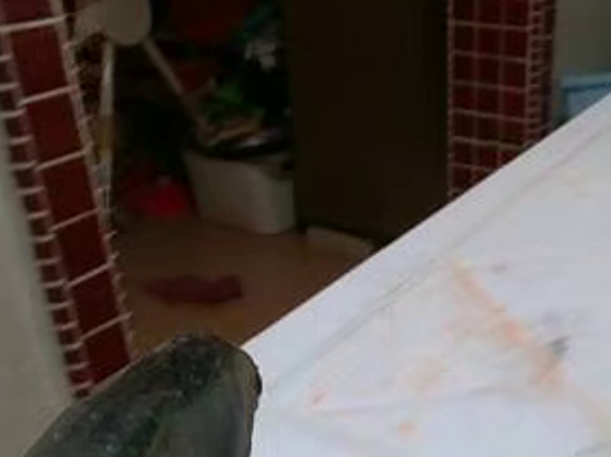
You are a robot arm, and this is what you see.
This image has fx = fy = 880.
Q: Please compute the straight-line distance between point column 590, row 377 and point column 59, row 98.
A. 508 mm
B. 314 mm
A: A
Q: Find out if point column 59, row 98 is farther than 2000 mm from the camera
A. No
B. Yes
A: A
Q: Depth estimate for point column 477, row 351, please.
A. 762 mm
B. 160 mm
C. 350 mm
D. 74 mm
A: C
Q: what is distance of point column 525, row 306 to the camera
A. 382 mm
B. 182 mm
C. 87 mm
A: A
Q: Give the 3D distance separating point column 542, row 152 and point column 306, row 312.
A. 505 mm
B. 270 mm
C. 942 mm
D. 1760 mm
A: B
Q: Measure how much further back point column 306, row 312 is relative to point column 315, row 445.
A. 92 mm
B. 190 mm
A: A
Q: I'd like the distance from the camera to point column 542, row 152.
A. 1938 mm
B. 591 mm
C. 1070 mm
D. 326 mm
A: B
